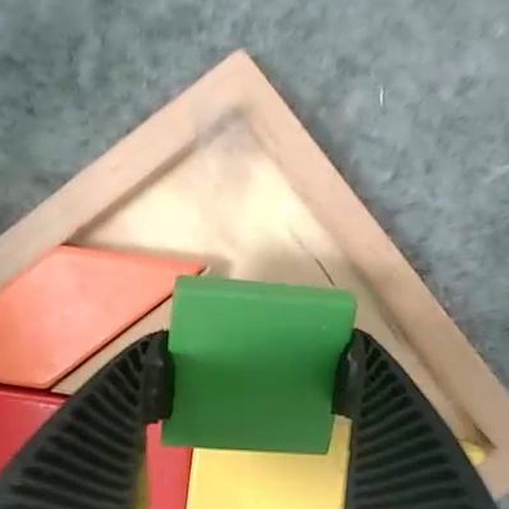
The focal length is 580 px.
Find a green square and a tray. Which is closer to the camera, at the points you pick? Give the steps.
Green square: pixel (260, 362), depth ≈ 11.8 cm
Tray: pixel (369, 259), depth ≈ 15.7 cm
Compare the depths: 11.8 < 15.7
Closer to the camera: green square
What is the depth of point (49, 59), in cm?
16.9
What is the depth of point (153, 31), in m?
0.17
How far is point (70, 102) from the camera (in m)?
0.17
